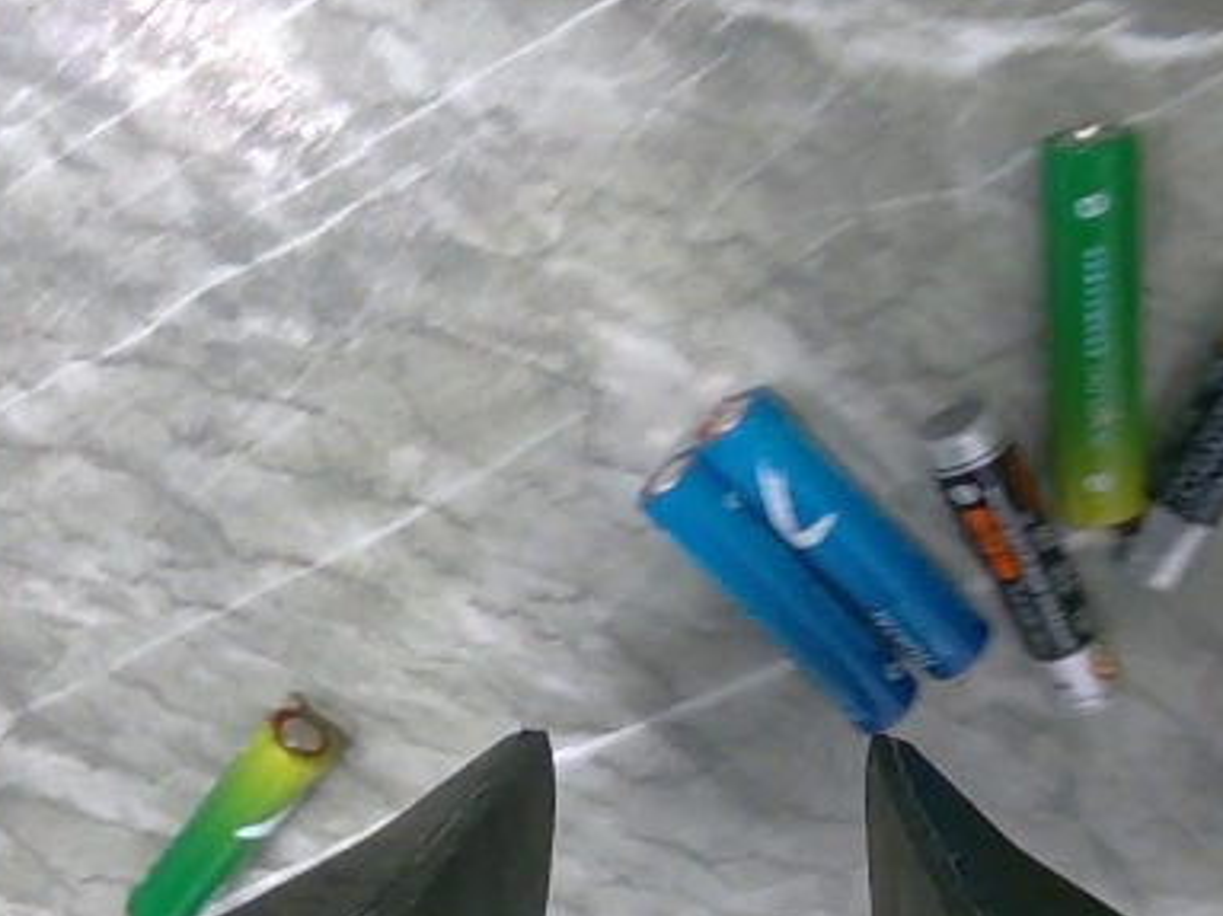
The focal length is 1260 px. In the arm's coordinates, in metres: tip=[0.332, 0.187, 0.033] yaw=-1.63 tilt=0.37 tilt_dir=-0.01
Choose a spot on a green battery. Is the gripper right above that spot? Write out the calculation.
Green battery: pixel (1087, 164)
Spot straight below the gripper: (709, 676)
Error right in the picture ≈ 0.039 m
Error up in the picture ≈ 0.066 m
Picture right, in the arm's axes = (cos(yaw), sin(yaw)) = (cos(-1.63), sin(-1.63)) = (-0.059, -0.998)
Picture up, in the arm's axes = (-sin(yaw), cos(yaw)) = (0.998, -0.059)
Move = error right × picture right + error up × picture up = 0.039 × (-0.059, -0.998) + 0.066 × (0.998, -0.059) = (0.064, -0.043) m
Goal = tip + move = (0.332, 0.187) + (0.064, -0.043) = (0.396, 0.144) m
Distance to move = √(0.064² + (-0.043)²) = 0.077 m
Lined up (within 0.02 m)? 0.077 ≥ 0.02, so no
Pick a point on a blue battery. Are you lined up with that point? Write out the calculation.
Blue battery: pixel (761, 445)
Spot straight below the gripper: (709, 676)
Error right in the picture ≈ 0.007 m
Error up in the picture ≈ 0.035 m
Picture right, in the arm's axes = (cos(yaw), sin(yaw)) = (cos(-1.63), sin(-1.63)) = (-0.059, -0.998)
Picture up, in the arm's axes = (-sin(yaw), cos(yaw)) = (0.998, -0.059)
Move = error right × picture right + error up × picture up = 0.007 × (-0.059, -0.998) + 0.035 × (0.998, -0.059) = (0.035, -0.009) m
Goal = tip + move = (0.332, 0.187) + (0.035, -0.009) = (0.367, 0.178) m
Distance to move = √(0.035² + (-0.009)²) = 0.036 m
Lined up (within 0.02 m)? 0.036 ≥ 0.02, so no
